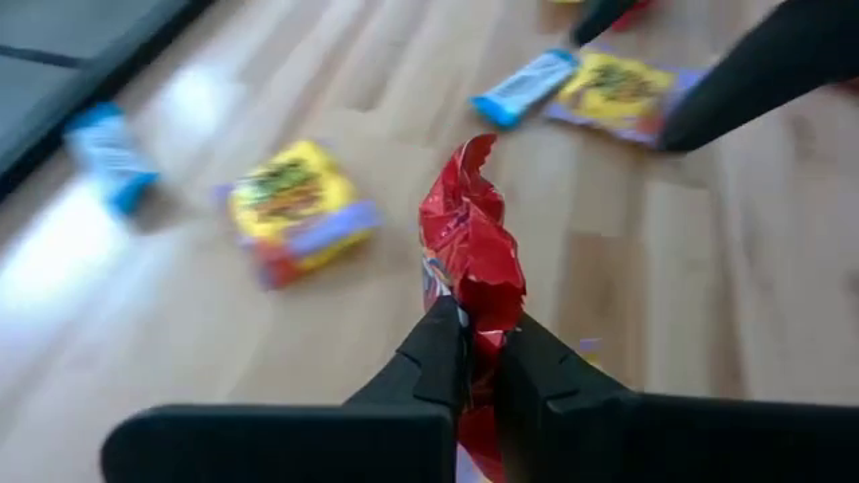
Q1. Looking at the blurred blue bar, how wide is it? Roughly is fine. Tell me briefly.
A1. About 0.03 metres, judging by the image.

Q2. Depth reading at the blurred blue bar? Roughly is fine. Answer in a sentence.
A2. I'd say 0.25 metres.

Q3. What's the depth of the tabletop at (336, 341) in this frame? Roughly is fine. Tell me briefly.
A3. Approximately 0.21 metres.

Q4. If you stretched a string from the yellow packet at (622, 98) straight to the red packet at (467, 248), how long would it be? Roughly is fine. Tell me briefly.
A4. Best guess: 0.24 metres.

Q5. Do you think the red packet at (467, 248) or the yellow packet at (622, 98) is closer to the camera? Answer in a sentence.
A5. The closer one is the red packet.

